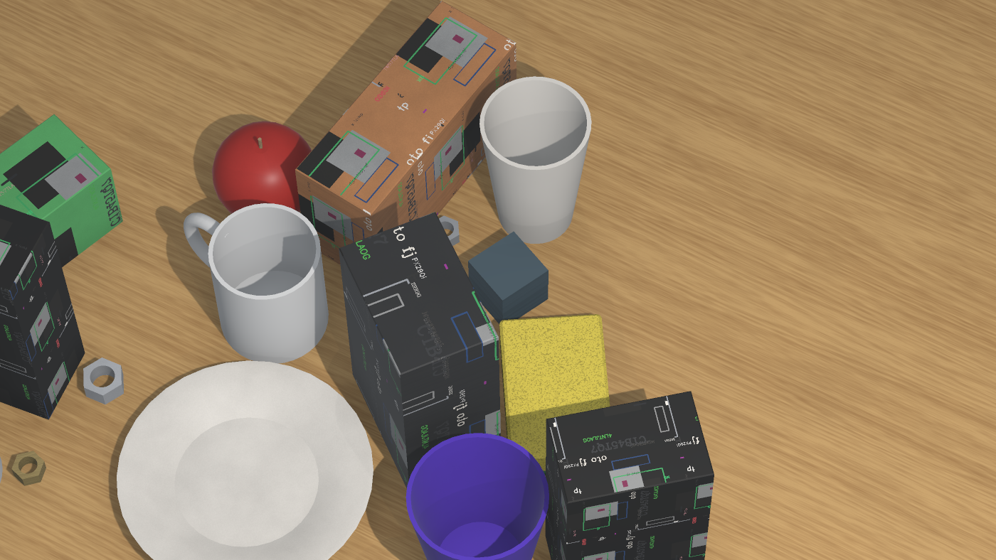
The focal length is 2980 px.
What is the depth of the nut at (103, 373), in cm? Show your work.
True span ~ 3.2 cm
Opposite edges: (103, 358), (103, 403)
Span in the image = 403 - 358 = 45 px
Distance = focal length * true span / span in the image = 2980 * 3.2 / 45 = 211.9 cm
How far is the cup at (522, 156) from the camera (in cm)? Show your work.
True span ~ 6.9 cm
Opposite edges: (485, 149), (582, 169)
Span in the image = sqrt((582 - 485)**2 + (169 - 149)**2) = 99 px
Distance = focal length * true span / span in the image = 2980 * 6.9 / 99 = 207.7 cm
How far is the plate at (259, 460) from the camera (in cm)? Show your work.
True span ~ 16.9 cm
Opposite edges: (119, 460), (372, 460)
Span in the image = 372 - 119 = 253 px
Distance = focal length * true span / span in the image = 2980 * 16.9 / 253 = 199.1 cm
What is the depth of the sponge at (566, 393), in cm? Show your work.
True span ~ 6.9 cm
Opposite edges: (504, 398), (607, 391)
Span in the image = sqrt((607 - 504)**2 + (398 - 391)**2) = 103 px
Distance = focal length * true span / span in the image = 2980 * 6.9 / 103 = 199.6 cm
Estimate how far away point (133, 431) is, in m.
2.000
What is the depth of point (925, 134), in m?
2.133
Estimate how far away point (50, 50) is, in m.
2.178
